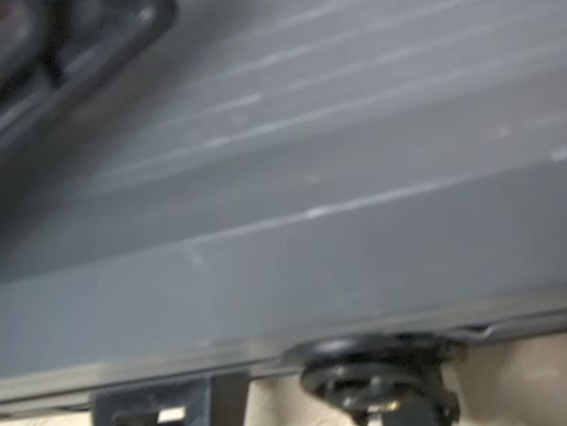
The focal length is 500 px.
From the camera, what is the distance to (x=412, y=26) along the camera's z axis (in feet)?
0.208

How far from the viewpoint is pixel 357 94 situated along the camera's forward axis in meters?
0.065

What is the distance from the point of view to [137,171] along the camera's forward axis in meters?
0.072

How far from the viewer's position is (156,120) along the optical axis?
7.0cm

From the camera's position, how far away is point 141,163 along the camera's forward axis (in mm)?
72

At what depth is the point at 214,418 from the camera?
123 mm

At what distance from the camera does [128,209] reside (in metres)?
0.074

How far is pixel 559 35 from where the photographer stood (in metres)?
0.054

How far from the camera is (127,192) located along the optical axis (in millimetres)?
73

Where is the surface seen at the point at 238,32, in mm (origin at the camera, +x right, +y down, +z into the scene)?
(-5, -20, 63)
